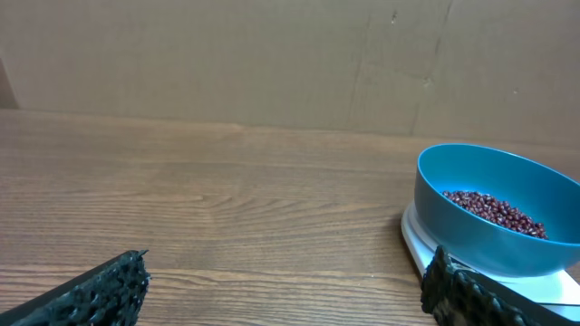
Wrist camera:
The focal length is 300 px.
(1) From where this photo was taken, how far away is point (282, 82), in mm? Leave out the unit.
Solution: 576
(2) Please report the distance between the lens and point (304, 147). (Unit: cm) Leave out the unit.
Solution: 53.5
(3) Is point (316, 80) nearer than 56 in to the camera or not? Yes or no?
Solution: yes
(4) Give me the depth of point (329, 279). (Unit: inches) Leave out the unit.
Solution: 11.4
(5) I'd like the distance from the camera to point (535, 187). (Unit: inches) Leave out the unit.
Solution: 13.1
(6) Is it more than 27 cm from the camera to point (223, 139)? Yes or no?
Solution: yes
